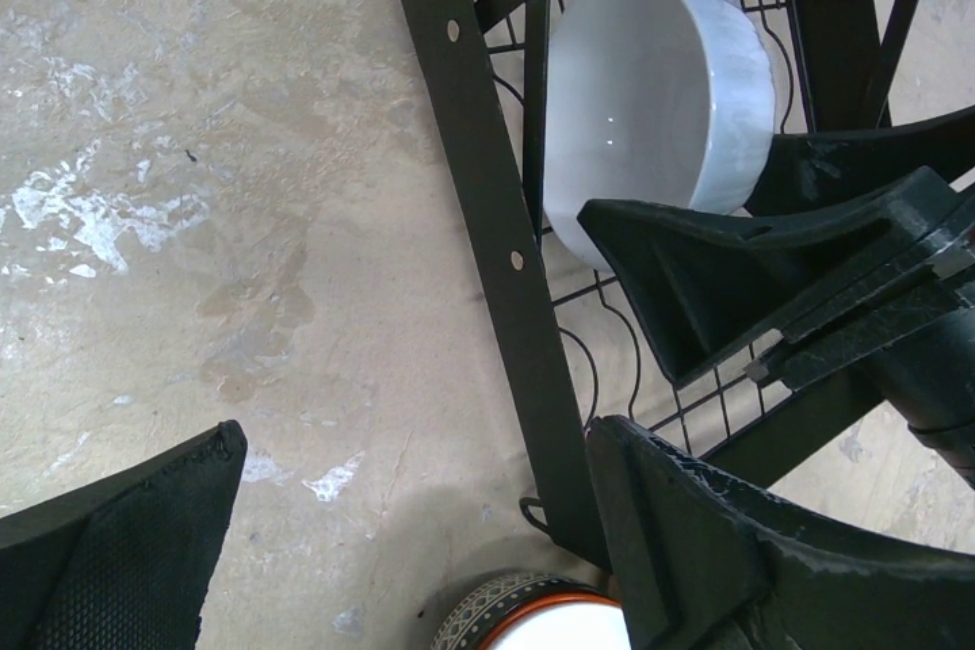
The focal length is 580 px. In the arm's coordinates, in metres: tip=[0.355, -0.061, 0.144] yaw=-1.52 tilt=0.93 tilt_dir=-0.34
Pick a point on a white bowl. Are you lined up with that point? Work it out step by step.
White bowl: at (661, 94)
Spot straight below the gripper: (307, 386)
Offset right in the picture ≈ 0.101 m
Offset up in the picture ≈ 0.111 m
Picture right, in the arm's axes = (cos(yaw), sin(yaw)) = (cos(-1.52), sin(-1.52)) = (0.051, -0.999)
Picture up, in the arm's axes = (-sin(yaw), cos(yaw)) = (0.999, 0.051)
Move = offset right × picture right + offset up × picture up = 0.101 × (0.051, -0.999) + 0.111 × (0.999, 0.051) = (0.116, -0.095) m
New position = tip + move = (0.355, -0.061) + (0.116, -0.095) = (0.471, -0.156) m
Length of the move = √(0.116² + (-0.095)²) = 0.150 m
Lined up (within 0.02 m)? 0.150 ≥ 0.02, so no
